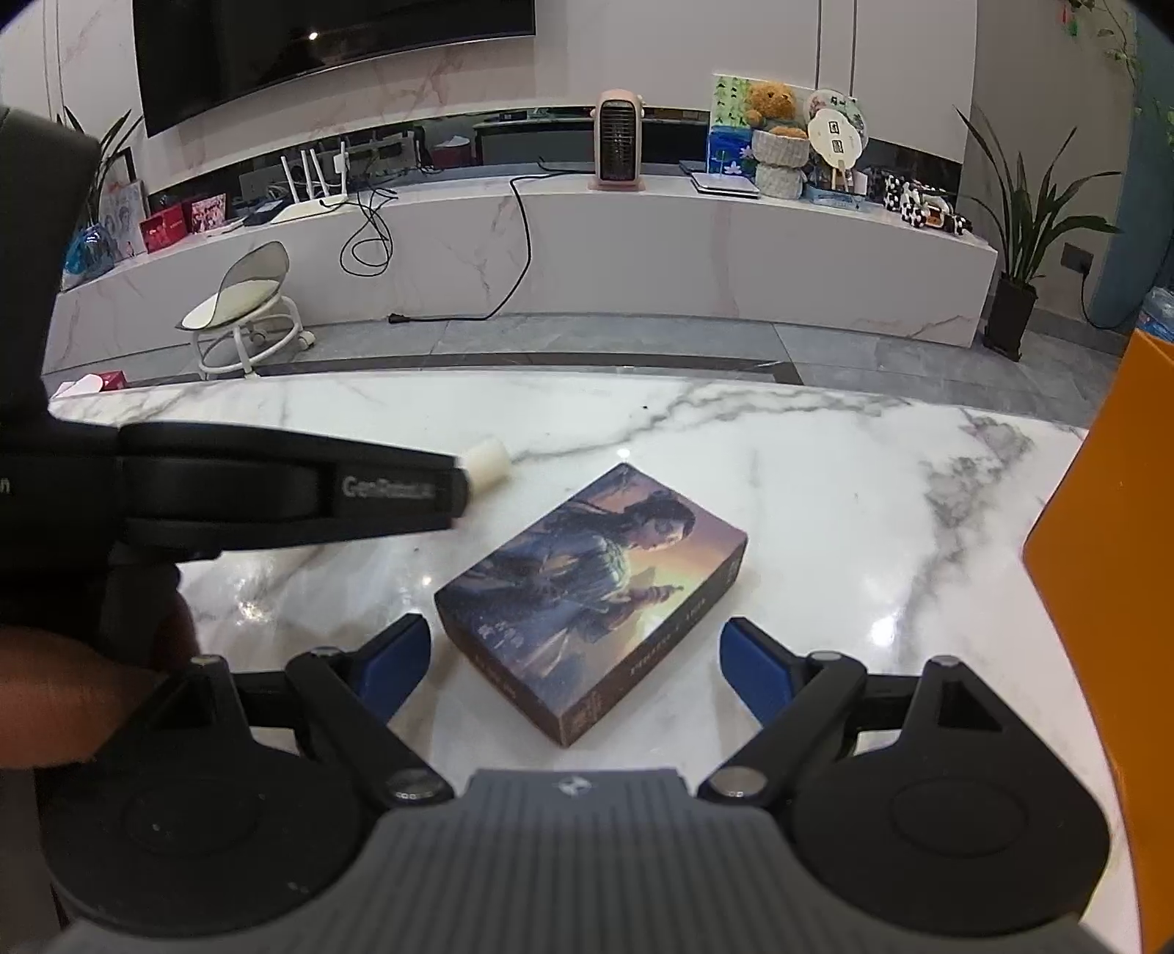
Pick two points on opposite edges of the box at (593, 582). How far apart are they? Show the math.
True span: about 6.0 cm
Edge pixels: (535, 522), (663, 656)
Span in the image = sqrt((663 - 535)^2 + (656 - 522)^2) = 185 px
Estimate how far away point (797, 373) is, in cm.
107.8
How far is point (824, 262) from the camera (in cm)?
112.6
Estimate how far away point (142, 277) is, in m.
1.19
